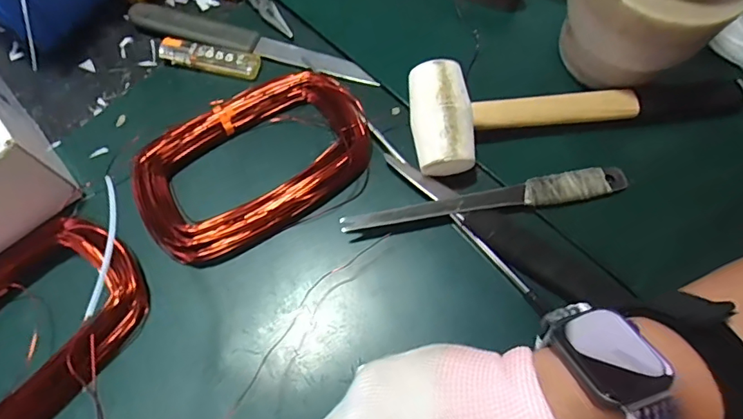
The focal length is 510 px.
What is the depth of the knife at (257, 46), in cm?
44.1
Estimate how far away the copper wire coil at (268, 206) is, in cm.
38.8
